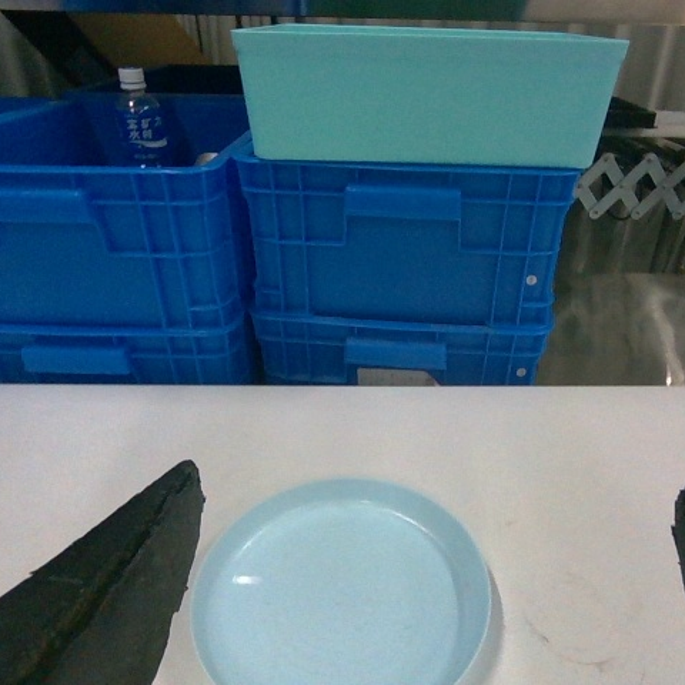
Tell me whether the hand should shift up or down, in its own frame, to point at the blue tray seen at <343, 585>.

down

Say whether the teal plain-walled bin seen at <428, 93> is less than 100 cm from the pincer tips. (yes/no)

yes

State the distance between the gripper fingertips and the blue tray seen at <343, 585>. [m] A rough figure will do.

0.30 m

